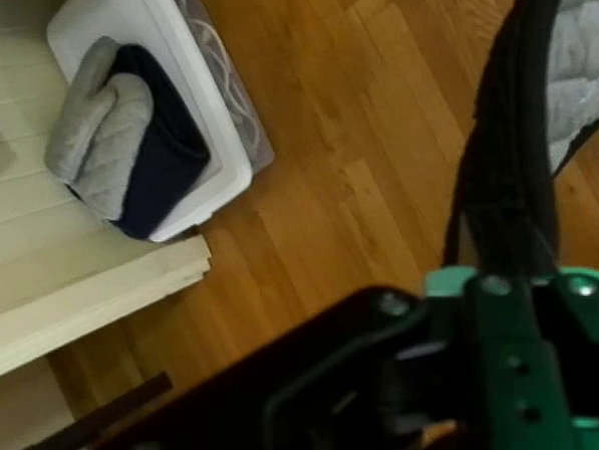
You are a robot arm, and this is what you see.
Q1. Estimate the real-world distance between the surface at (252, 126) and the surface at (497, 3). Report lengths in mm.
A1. Approximately 631 mm.

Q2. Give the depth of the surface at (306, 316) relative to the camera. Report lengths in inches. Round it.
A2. About 71 in.

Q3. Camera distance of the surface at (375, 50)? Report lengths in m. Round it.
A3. The surface at (375, 50) sits about 1.46 m away.

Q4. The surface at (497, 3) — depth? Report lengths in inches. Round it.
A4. The camera is 50 in from the surface at (497, 3).

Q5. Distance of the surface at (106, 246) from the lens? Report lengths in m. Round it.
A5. Close to 1.81 m.

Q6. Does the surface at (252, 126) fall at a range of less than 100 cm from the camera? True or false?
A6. False

